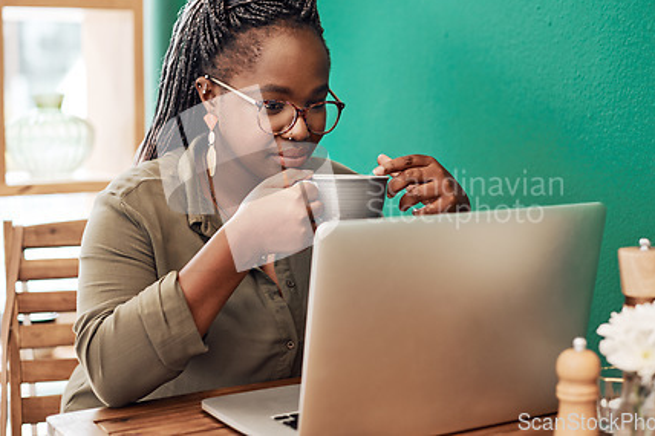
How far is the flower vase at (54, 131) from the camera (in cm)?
242.8
